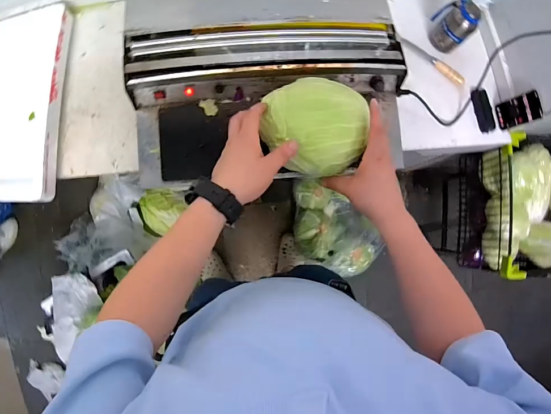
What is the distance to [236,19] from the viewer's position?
531mm

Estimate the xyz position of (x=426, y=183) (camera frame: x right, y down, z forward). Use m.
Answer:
(0.684, -0.094, 1.476)

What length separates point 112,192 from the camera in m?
1.270

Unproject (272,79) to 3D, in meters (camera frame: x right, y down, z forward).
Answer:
(-0.003, -0.218, 0.573)

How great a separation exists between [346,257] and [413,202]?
0.464m

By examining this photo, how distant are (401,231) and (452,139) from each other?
0.450 m

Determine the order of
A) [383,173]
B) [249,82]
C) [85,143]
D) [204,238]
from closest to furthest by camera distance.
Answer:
[204,238] → [383,173] → [249,82] → [85,143]

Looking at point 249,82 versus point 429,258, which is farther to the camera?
point 249,82

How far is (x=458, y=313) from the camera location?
1.242ft

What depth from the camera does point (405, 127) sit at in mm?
782

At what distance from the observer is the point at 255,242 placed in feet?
4.821

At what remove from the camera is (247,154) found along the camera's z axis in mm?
427

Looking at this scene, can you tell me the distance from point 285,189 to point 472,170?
75.9 cm

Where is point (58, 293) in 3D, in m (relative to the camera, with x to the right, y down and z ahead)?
(-0.737, 0.322, 1.015)

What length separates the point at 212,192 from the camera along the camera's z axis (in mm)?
393

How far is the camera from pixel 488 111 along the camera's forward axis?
2.416ft

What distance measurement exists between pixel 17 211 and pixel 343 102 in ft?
5.101

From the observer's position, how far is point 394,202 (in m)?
0.436

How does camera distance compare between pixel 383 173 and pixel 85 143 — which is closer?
pixel 383 173

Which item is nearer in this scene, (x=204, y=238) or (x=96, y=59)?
(x=204, y=238)

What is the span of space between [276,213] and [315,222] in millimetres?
190

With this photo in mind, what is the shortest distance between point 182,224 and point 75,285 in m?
0.858

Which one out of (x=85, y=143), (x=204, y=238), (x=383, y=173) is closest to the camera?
(x=204, y=238)
